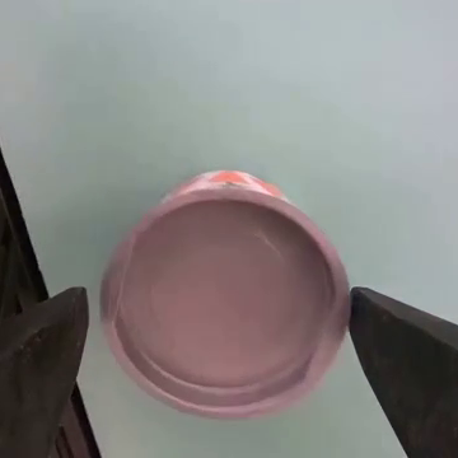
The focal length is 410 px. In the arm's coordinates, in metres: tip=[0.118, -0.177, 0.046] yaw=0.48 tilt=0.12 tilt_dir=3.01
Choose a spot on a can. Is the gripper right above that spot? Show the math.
Can: at (224, 302)
Where the gripper would land: (219, 304)
Error right in the picture ≈ 0.002 m
Error up in the picture ≈ 0.001 m
Picture right, in the arm's axes = (cos(yaw), sin(yaw)) = (cos(0.48), sin(0.48)) = (0.887, 0.462)
Picture up, in the arm's axes = (-sin(yaw), cos(yaw)) = (-0.462, 0.887)
Move = error right · picture right + error up · picture up = 0.002 · (0.887, 0.462) + 0.001 · (-0.462, 0.887) = (0.001, 0.002) m
New position = tip + move = (0.118, -0.177) + (0.001, 0.002) = (0.119, -0.175) m
Length of the move = √(0.001² + 0.002²) = 0.002 m
Lined up (within 0.02 m)? 0.002 < 0.02, so yes
